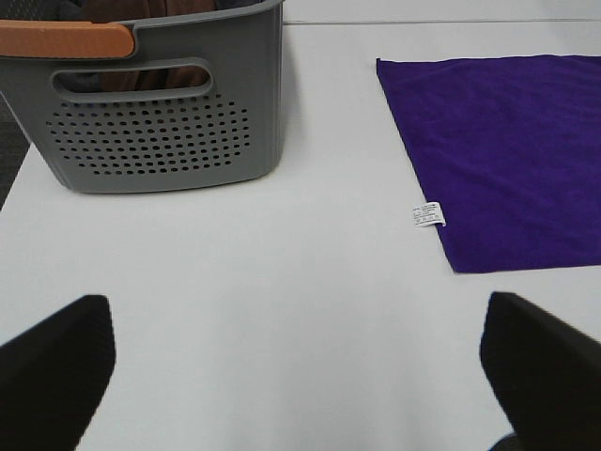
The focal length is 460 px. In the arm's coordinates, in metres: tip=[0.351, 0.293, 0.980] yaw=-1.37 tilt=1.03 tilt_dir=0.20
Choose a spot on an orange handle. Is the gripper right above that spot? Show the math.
Orange handle: at (66, 39)
Spot straight below the gripper: below the picture
Gap right in the picture ≈ -0.155 m
Gap up in the picture ≈ 0.232 m
Picture right, in the arm's axes = (cos(yaw), sin(yaw)) = (cos(-1.37), sin(-1.37)) = (0.199, -0.980)
Picture up, in the arm's axes = (-sin(yaw), cos(yaw)) = (0.980, 0.199)
Move = gap right × picture right + gap up × picture up = -0.155 × (0.199, -0.980) + 0.232 × (0.980, 0.199) = (0.197, 0.198) m
New position = tip + move = (0.351, 0.293) + (0.197, 0.198) = (0.548, 0.491) m
Distance to move = √(0.197² + 0.198²) = 0.279 m
Lined up (within 0.02 m)? 0.279 ≥ 0.02, so no
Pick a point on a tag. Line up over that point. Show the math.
Tag: at (429, 214)
Spot straight below the gripper: below the picture
Gap right in the picture ≈ 0.135 m
Gap up in the picture ≈ 0.225 m
Picture right, in the arm's axes = (cos(yaw), sin(yaw)) = (cos(-1.37), sin(-1.37)) = (0.199, -0.980)
Picture up, in the arm's axes = (-sin(yaw), cos(yaw)) = (0.980, 0.199)
Move = gap right × picture right + gap up × picture up = 0.135 × (0.199, -0.980) + 0.225 × (0.980, 0.199) = (0.247, -0.088) m
New position = tip + move = (0.351, 0.293) + (0.247, -0.088) = (0.598, 0.205) m
Distance to move = √(0.247² + (-0.088)²) = 0.262 m
Lined up before moving (within 0.02 m)? 0.262 ≥ 0.02, so no
